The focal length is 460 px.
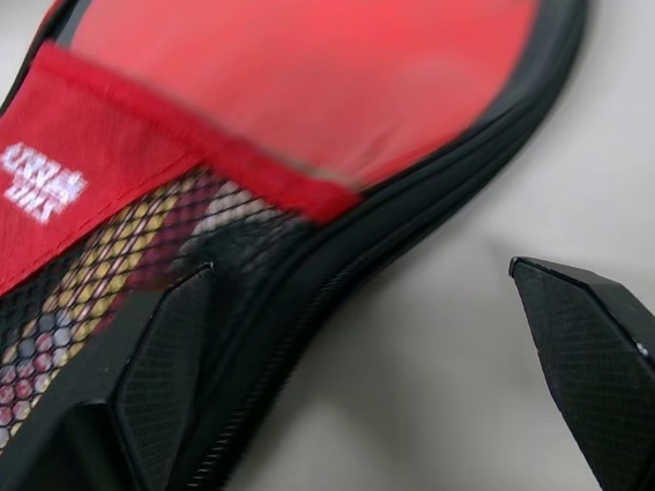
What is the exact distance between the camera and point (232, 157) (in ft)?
0.391

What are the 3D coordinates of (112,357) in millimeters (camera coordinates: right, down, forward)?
(-31, 16, 64)

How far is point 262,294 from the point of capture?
3.92 inches

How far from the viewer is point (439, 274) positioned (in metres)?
0.124

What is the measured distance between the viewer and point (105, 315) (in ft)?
0.355

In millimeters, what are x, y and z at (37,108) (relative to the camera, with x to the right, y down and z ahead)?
(-91, -43, 138)

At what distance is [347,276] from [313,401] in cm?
3.3

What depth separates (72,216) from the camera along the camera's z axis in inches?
4.78

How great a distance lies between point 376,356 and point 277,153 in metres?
0.058

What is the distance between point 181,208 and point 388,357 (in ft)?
0.216

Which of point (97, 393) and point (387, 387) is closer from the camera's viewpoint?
point (97, 393)

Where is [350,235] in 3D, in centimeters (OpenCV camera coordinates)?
(0.5, -0.3, 10.9)

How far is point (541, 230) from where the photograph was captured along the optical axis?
125 mm

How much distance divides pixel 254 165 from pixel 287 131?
0.044 ft

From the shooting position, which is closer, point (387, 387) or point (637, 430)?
point (637, 430)

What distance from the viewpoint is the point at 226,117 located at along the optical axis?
12.8 centimetres

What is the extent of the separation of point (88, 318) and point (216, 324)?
0.037 metres

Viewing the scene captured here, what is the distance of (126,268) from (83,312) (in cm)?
1.5

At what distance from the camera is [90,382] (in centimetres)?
6.0

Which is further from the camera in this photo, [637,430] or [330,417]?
[330,417]

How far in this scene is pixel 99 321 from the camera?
10.8cm
